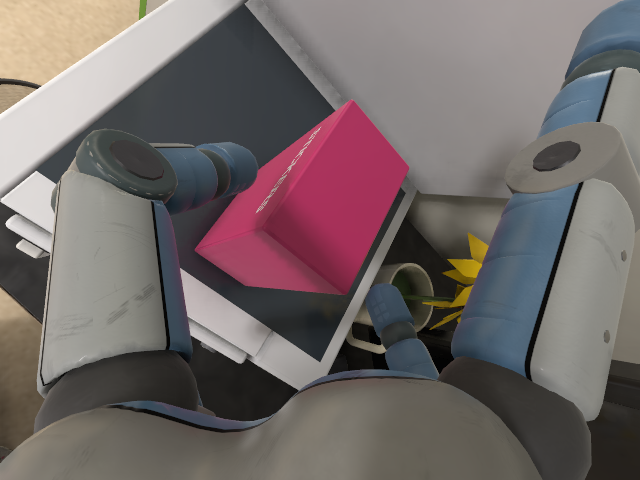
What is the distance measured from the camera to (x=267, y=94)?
0.329 metres

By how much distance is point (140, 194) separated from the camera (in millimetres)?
70

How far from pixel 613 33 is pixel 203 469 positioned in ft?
0.421

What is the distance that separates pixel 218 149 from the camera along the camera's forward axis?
112 mm

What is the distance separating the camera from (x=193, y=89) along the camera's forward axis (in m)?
0.286

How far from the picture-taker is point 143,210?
0.213ft

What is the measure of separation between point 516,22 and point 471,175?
0.544 feet

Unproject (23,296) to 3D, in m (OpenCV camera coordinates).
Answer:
(-0.305, 0.058, 0.310)

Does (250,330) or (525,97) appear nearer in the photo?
(525,97)

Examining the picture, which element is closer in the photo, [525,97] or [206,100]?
[525,97]

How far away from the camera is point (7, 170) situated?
0.211m

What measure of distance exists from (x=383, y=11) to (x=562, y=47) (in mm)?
126

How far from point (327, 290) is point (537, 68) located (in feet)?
0.627

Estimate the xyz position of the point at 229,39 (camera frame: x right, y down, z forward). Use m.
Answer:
(-0.093, -0.206, 0.310)

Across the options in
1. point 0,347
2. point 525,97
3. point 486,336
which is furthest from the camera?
point 0,347

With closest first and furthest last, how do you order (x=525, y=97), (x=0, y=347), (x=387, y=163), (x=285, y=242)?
(x=285, y=242), (x=387, y=163), (x=525, y=97), (x=0, y=347)

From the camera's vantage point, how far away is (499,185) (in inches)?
12.08

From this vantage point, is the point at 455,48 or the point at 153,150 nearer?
the point at 153,150

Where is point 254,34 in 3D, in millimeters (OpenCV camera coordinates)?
(-71, -222, 327)

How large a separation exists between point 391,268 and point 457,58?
0.837 ft

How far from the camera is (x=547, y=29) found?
0.555ft

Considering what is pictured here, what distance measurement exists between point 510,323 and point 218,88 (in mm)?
326

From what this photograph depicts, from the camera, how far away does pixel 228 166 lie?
11.3cm
